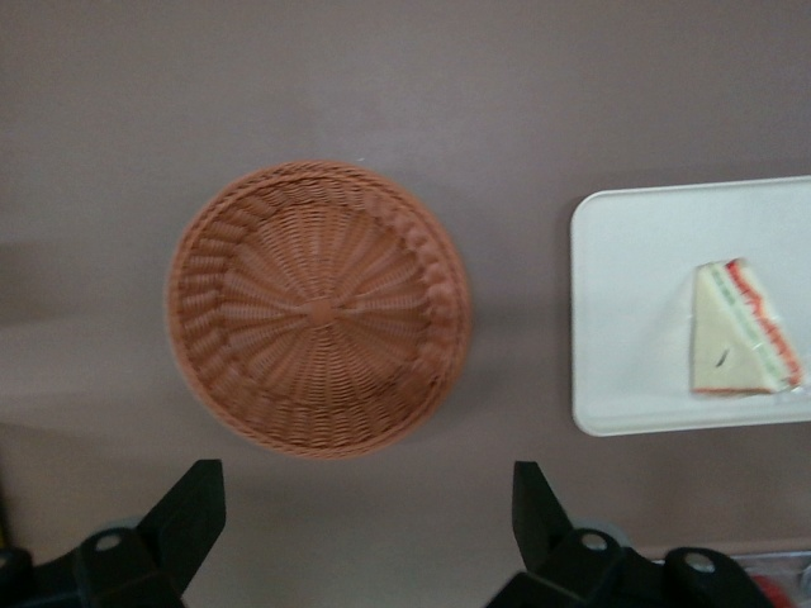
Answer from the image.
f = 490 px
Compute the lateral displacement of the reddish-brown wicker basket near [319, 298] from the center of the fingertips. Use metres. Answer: Left by 0.078 metres.
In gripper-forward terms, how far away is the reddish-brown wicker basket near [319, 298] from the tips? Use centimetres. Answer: 35.0 centimetres.
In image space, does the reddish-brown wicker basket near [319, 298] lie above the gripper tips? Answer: Yes.
